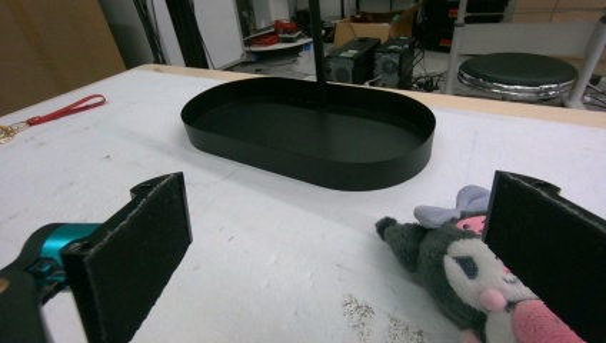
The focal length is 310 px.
> Locate a black oval tray with one point.
(343,172)
> Report the point-to-point distance between the surface at (129,276) and the surface at (332,62). Answer in millimeters.
1633 mm
> Tell me how far into the scene the surface at (260,189) sits, measured from the camera. Answer in millimeters.
283 mm
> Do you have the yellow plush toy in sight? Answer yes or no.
No
> Give a pixel on a small grey plush toy, and its distance along the optical axis in millimeters.
(446,266), 151 mm
